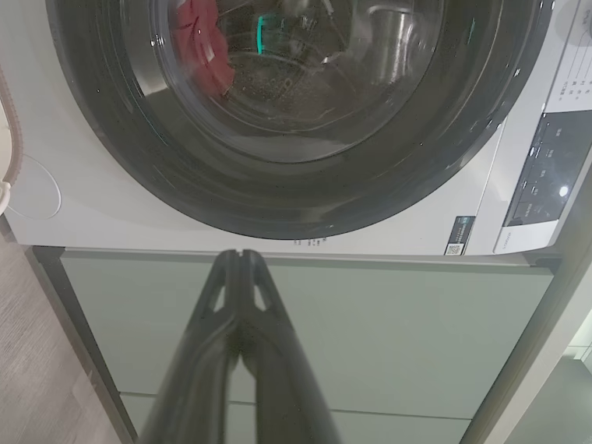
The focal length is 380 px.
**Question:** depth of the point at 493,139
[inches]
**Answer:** Approximately 19.8 inches.

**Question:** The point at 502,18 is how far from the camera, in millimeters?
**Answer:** Maybe 401 millimeters.

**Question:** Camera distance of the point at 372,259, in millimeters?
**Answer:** The camera is 631 millimeters from the point at 372,259.

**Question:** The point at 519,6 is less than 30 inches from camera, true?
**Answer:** yep

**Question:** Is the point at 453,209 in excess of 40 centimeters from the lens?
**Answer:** yep

